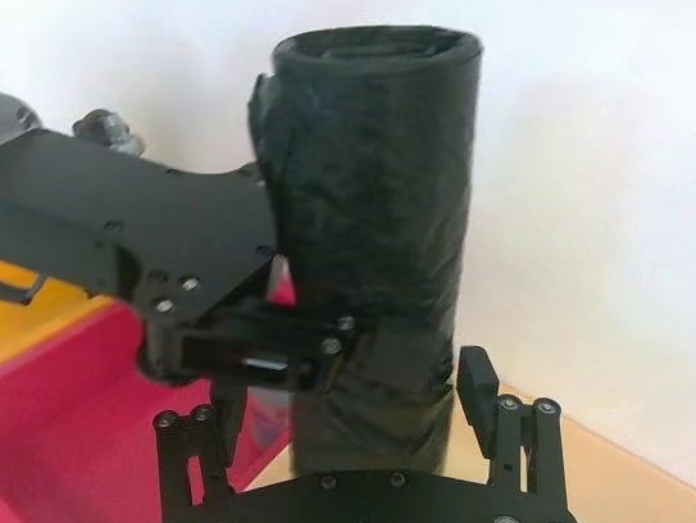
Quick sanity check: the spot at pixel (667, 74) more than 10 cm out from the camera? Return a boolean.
True
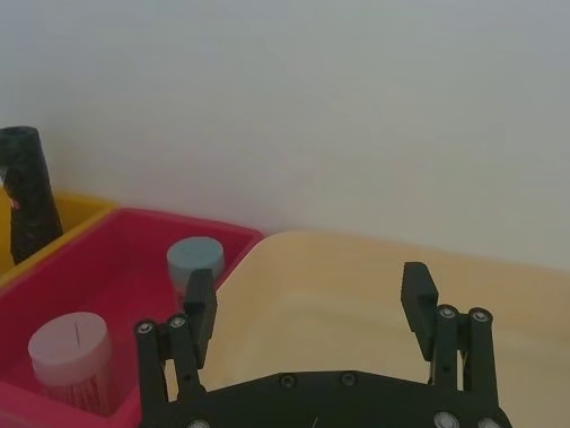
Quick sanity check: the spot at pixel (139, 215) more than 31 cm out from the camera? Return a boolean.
True
